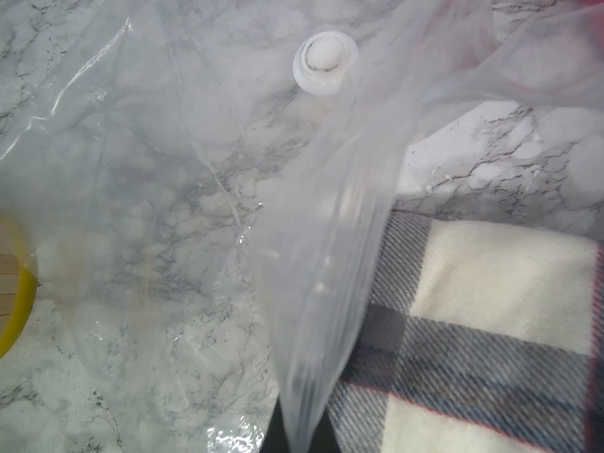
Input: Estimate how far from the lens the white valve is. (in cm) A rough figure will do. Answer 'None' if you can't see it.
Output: 23 cm
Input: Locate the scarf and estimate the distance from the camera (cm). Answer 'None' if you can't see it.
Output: <493, 313>, 13 cm
